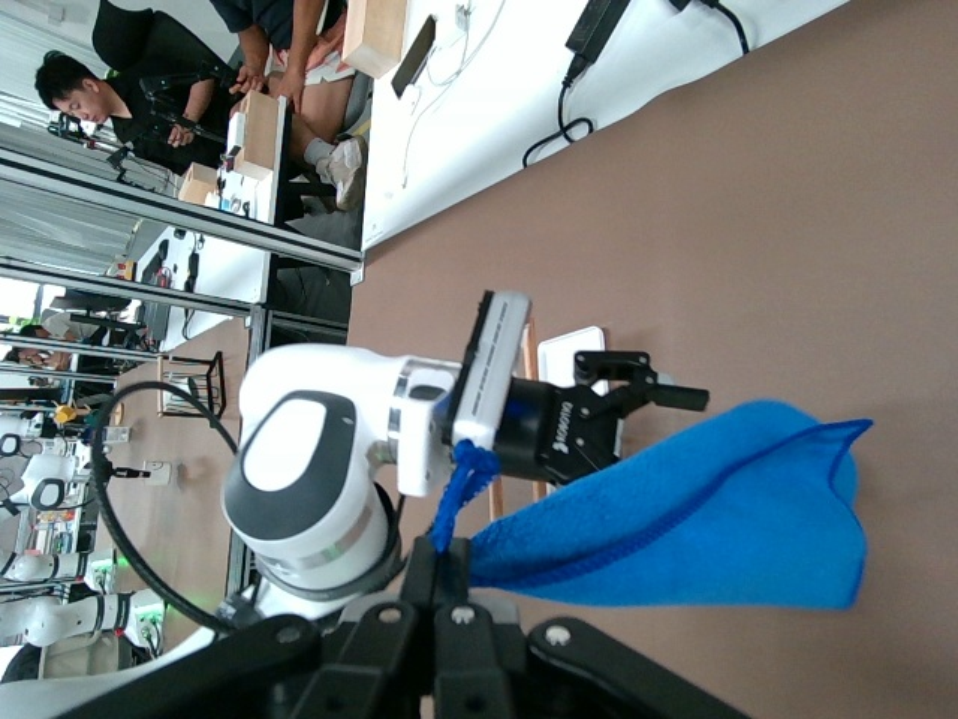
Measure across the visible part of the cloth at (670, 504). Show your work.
Real size: about 6.1 cm
Opposite edges: (670, 604), (671, 438)
Size in pixels = sqrt((671 - 670)^2 + (604 - 438)^2) = 166 px
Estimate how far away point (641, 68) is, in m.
0.738
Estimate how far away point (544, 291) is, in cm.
81.6
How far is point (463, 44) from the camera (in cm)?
106.8
